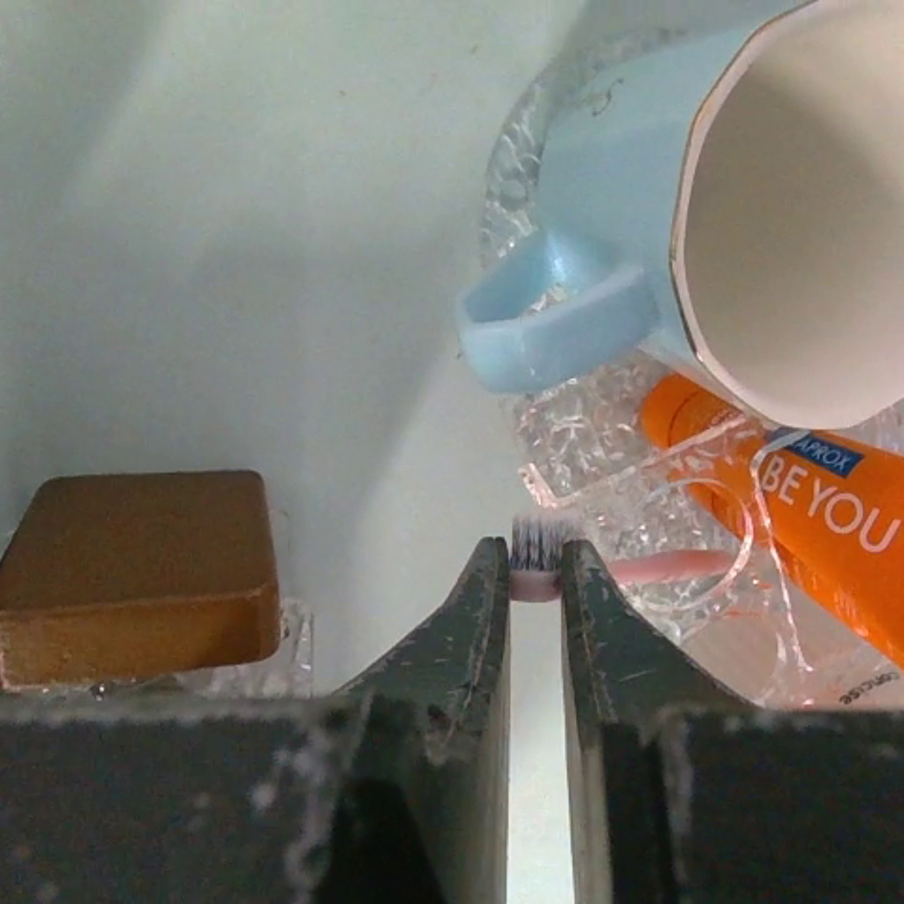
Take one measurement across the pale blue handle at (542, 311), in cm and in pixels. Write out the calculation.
Actual size ≈ 3.7 cm
Edge pixels: (463, 351), (635, 265)
Size in the image = √((635 - 463)² + (351 - 265)²) = 192 px
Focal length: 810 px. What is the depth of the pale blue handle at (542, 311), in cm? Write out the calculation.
Distance from the camera = focal length · actual size / size in the image = 810 · 3.7 / 192 = 15.6 cm
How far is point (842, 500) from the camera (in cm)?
20.6
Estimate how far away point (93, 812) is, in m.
0.03
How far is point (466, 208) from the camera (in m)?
0.24
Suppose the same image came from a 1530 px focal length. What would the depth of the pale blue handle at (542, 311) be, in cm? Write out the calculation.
Distance from the camera = focal length · actual size / size in the image = 1530 · 3.7 / 192 = 29.5 cm
